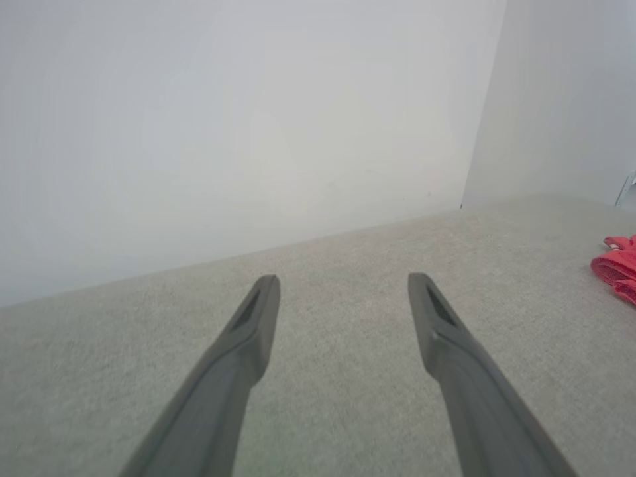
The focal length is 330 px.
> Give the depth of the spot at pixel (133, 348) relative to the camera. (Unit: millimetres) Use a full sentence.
The camera is separated from the spot at pixel (133, 348) by 225mm.
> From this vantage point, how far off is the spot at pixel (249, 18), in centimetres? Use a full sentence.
The distance from the camera to the spot at pixel (249, 18) is 37.9cm.
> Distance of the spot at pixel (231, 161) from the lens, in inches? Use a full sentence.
From the lens, the spot at pixel (231, 161) is about 17.6in away.
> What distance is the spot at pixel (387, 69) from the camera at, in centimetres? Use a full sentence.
Looking through the camera, the spot at pixel (387, 69) is about 47.6cm away.
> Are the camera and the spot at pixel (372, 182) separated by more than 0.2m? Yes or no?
yes
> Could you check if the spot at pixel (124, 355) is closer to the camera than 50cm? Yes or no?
yes
